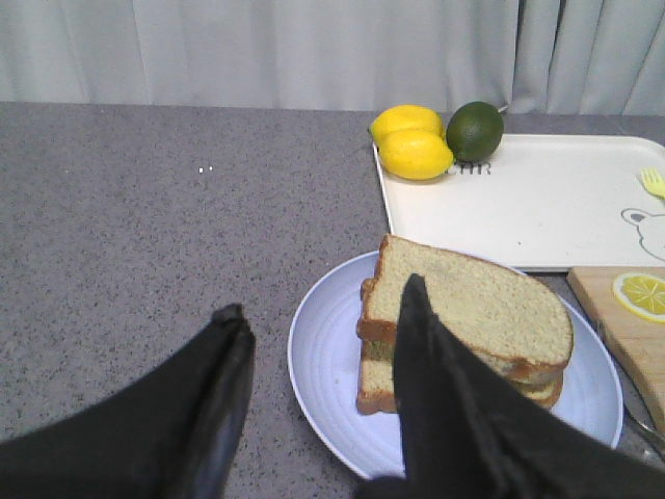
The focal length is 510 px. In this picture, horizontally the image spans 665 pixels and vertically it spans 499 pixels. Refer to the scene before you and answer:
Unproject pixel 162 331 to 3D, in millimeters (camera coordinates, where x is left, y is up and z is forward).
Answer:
(133, -82, 400)

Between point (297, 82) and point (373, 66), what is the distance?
10.9cm

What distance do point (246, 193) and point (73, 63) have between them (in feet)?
1.10

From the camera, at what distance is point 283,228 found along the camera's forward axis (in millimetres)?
513

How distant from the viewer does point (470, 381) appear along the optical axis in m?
0.09

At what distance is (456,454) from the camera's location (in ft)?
0.27

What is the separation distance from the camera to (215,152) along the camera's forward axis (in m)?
0.63

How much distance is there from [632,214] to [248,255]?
40.8cm

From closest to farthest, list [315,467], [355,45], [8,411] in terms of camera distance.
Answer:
[315,467] < [8,411] < [355,45]

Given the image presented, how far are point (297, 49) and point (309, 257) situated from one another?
34.4cm

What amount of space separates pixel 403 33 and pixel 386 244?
1.310 ft

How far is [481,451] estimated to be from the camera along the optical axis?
7.4cm

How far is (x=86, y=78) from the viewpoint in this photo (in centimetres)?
70.0

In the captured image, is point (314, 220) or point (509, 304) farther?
point (314, 220)

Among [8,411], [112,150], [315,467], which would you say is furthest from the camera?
[112,150]

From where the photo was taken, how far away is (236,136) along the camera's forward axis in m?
0.67

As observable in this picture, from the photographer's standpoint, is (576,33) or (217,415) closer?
(217,415)

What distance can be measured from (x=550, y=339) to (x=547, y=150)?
39.3cm

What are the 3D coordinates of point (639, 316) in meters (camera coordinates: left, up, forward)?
(-0.243, -0.072, 0.408)

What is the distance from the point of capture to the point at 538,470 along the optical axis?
0.06 meters

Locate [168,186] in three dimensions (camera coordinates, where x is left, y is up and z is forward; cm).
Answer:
(18.2, 4.4, 56.6)

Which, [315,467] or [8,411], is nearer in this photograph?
[315,467]

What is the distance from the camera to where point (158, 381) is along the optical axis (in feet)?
0.26
